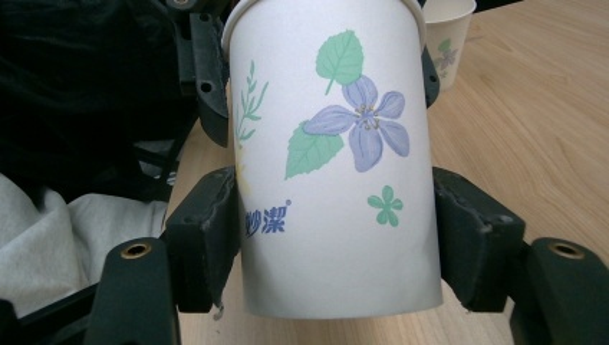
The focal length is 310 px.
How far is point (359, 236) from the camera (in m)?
0.07
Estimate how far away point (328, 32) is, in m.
0.07
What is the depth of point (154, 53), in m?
0.28
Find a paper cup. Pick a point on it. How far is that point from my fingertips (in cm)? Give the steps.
Where the fingertips would meet: pixel (328, 190), depth ≈ 11.2 cm
Paper cup: pixel (339, 236), depth ≈ 6.8 cm
Forward = object depth - fingertip depth = 6.8 - 11.2 = -4.4 cm
Right of the fingertips ≈ -0.1 cm
Down from the fingertips ≈ 0.7 cm
Distance = sqrt(forward^2 + right^2 + down^2) = sqrt((-4.4)^2 + (-0.1)^2 + 0.7^2) = 4.5 cm
